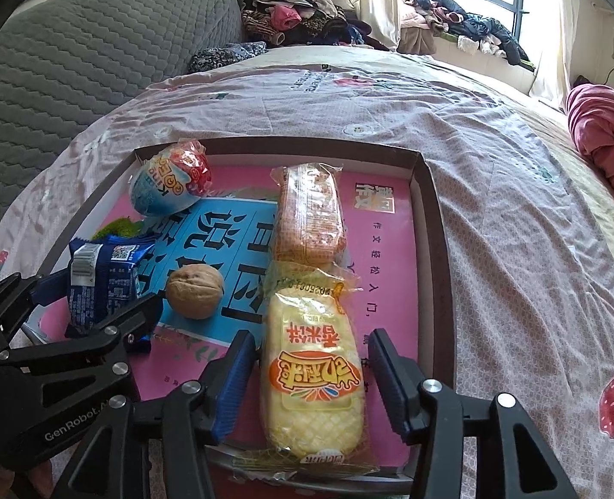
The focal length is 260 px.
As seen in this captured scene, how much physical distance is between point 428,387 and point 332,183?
14.0 cm

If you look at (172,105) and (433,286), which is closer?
(433,286)

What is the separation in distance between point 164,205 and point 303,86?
0.358m

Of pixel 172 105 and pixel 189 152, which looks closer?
pixel 189 152

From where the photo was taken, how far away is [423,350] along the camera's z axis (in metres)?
0.118

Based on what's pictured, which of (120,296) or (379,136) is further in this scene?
(379,136)

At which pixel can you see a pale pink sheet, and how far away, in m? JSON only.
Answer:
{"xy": [508, 191], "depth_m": 0.205}

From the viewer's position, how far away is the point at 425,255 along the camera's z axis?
15.3 cm

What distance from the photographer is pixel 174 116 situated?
1.154 ft

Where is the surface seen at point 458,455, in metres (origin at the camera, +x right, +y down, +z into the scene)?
(0.037, 0.050, 0.041)

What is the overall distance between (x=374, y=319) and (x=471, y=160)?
21.0 centimetres

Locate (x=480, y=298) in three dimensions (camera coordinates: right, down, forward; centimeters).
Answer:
(11.1, 3.0, 14.1)

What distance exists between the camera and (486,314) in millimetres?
133

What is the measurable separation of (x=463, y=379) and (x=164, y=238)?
0.747 ft

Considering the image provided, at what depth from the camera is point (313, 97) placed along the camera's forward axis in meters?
0.344

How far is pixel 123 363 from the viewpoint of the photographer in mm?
79

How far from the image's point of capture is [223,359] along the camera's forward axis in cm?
9.1

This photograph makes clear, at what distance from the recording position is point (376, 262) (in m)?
0.161
